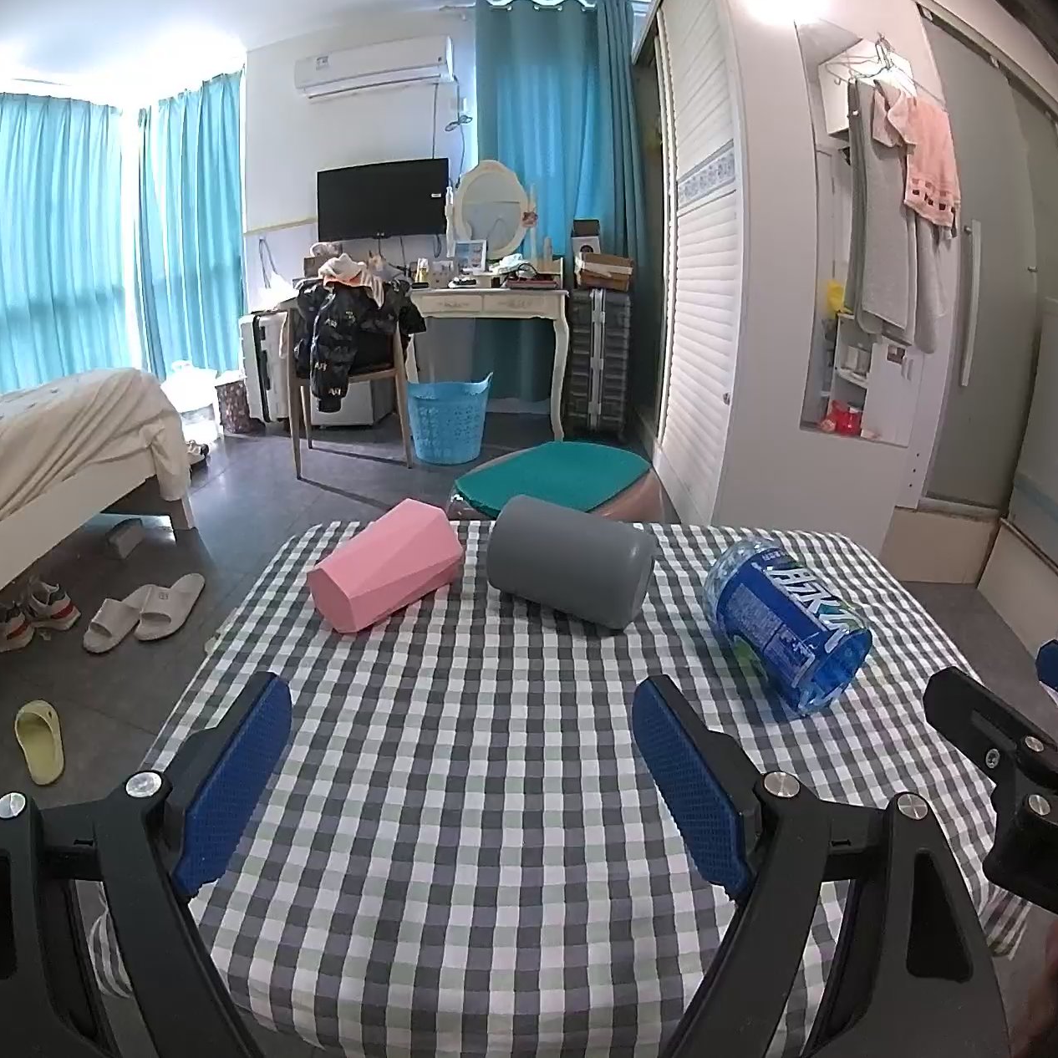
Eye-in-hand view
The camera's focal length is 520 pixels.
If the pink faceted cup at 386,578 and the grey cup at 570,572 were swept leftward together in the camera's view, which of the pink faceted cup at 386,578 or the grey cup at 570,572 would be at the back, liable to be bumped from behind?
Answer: The grey cup
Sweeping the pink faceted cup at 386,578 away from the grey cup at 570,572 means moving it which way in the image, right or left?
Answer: Left
